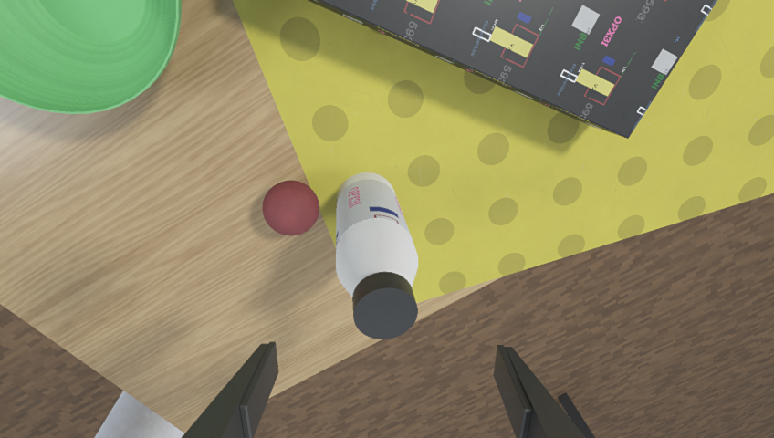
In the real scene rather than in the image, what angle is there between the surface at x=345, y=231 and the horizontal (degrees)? About 90°.
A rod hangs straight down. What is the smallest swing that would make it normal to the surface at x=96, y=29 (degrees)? About 0°.
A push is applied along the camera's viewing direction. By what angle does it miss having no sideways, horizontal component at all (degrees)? About 27°.
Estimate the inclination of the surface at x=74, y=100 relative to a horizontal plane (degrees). About 66°.
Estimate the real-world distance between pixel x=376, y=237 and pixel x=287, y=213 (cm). About 8.1 centimeters.
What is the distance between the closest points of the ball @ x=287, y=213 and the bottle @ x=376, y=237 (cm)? About 1.2 centimeters.
